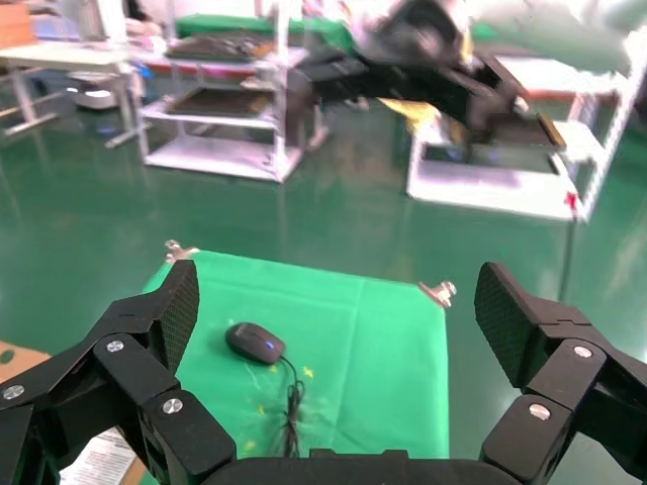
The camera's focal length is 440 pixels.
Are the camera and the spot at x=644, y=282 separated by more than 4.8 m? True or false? false
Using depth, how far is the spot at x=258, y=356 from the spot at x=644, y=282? 2.04 m
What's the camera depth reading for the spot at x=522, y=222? 2.49 m
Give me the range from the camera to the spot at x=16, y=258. 2.17 m
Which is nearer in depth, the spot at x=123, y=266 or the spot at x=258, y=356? the spot at x=258, y=356
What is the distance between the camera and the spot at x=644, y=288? 2.00 m
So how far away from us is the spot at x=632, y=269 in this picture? 2.11 m
